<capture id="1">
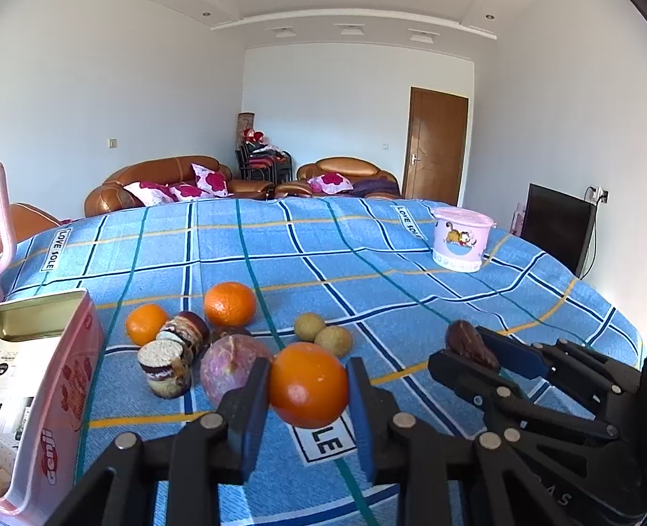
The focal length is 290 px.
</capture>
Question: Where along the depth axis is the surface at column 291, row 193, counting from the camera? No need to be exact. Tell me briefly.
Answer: Estimated at 340 centimetres.

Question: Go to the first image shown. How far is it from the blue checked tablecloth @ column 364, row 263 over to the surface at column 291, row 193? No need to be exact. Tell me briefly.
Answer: 315 centimetres or so.

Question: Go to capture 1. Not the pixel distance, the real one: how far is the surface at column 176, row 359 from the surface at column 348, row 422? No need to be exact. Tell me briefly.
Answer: Around 12 centimetres, point to point.

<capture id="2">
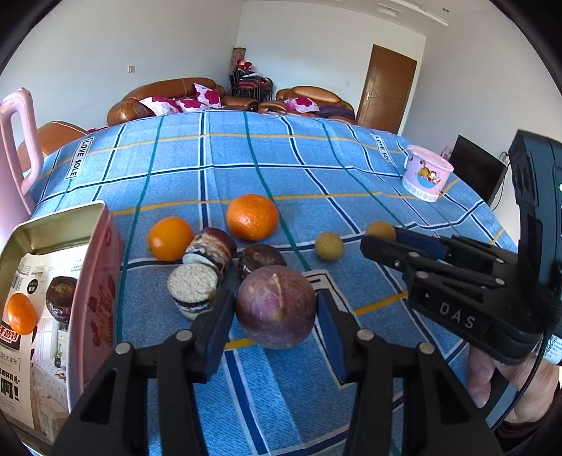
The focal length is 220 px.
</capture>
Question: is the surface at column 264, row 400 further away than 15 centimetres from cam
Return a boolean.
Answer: False

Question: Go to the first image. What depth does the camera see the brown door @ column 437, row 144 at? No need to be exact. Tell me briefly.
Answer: Somewhere near 386 centimetres.

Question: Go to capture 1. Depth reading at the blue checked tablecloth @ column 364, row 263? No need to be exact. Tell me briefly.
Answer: 39 centimetres, roughly.

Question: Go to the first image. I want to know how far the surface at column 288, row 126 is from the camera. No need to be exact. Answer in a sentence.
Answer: It's roughly 408 centimetres from the lens.

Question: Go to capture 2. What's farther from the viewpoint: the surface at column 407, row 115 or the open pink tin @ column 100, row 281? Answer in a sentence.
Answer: My answer is the surface at column 407, row 115.

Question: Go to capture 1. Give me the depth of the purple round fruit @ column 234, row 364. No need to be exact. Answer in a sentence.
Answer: It's about 14 centimetres away.

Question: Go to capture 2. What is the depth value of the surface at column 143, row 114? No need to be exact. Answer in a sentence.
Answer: The depth is 158 centimetres.

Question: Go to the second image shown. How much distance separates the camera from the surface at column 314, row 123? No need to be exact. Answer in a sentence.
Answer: I'd say 38 centimetres.

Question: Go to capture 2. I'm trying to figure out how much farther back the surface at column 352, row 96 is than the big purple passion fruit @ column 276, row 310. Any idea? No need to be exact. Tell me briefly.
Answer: Estimated 304 centimetres.

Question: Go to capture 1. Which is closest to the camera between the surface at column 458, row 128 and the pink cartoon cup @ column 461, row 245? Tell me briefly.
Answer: Looks like the pink cartoon cup @ column 461, row 245.

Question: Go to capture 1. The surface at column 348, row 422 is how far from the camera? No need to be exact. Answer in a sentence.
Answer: It's about 16 centimetres away.

